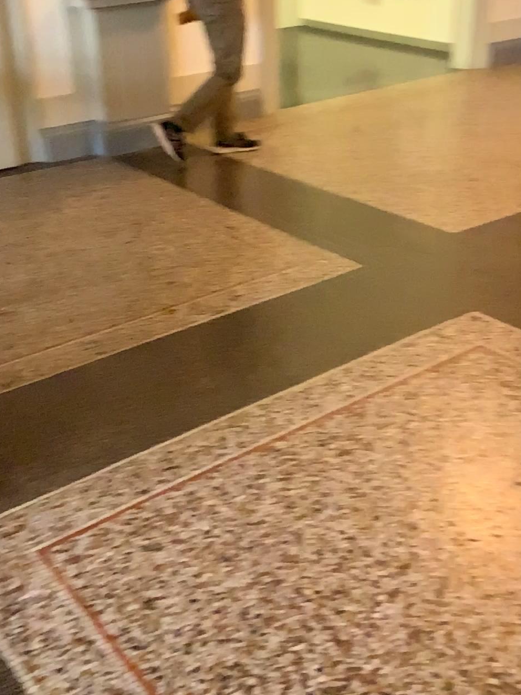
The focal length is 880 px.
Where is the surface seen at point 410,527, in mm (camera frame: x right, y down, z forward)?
(366, 437, 2184)

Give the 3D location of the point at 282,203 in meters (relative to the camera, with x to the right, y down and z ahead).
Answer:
(0.11, -0.71, 4.31)

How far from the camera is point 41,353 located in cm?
301

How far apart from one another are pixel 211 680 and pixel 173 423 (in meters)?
0.94

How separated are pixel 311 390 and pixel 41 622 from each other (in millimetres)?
1129

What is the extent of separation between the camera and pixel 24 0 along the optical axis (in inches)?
186

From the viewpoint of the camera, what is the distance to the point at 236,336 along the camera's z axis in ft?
10.1

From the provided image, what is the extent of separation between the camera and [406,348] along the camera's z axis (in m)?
2.96

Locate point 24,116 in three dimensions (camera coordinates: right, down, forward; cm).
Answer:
(-133, -131, 491)

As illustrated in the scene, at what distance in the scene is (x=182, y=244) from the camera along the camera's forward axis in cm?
386

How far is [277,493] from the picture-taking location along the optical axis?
2.31 metres

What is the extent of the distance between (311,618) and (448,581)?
0.33 m

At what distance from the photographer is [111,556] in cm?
211

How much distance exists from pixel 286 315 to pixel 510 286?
879 mm

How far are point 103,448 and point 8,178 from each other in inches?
111

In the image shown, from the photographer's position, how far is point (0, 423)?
262 cm

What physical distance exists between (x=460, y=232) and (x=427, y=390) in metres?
1.36

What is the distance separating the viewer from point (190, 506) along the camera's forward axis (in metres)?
2.27
